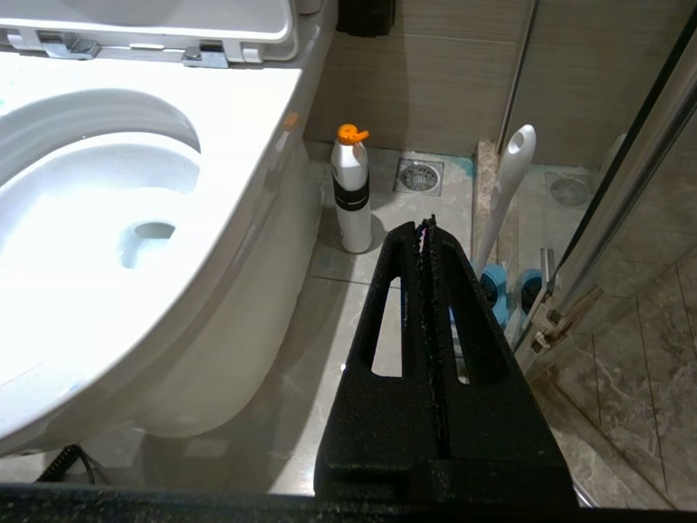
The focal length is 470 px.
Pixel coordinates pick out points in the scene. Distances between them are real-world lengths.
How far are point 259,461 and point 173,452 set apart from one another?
13.5cm

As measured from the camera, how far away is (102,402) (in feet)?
1.234

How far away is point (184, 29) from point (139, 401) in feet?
1.320

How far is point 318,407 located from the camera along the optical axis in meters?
0.730

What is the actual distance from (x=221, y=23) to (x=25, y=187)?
303mm

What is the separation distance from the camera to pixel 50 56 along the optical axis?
0.581m

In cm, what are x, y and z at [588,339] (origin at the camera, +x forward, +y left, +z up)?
(72.6, -38.7, -12.6)

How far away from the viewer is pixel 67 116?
563 millimetres

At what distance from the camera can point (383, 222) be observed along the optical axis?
908 millimetres

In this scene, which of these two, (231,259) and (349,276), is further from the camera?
(349,276)

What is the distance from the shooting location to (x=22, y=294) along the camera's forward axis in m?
0.537

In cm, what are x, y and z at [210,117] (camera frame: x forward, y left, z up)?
(50.8, 14.8, 15.6)

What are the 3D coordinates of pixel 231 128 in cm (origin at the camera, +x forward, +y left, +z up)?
(49.6, 12.3, 14.0)

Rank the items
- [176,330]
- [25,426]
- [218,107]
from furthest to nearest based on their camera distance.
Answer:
1. [218,107]
2. [176,330]
3. [25,426]

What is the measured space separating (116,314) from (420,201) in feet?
2.183

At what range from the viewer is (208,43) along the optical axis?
0.536 m

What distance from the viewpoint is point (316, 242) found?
2.933ft

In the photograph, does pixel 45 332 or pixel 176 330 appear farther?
pixel 45 332

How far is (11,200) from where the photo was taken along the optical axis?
555 mm

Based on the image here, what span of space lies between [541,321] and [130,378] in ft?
1.235

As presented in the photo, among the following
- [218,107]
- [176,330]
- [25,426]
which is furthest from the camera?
[218,107]

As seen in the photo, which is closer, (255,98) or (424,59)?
(255,98)

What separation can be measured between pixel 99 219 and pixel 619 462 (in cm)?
78.0
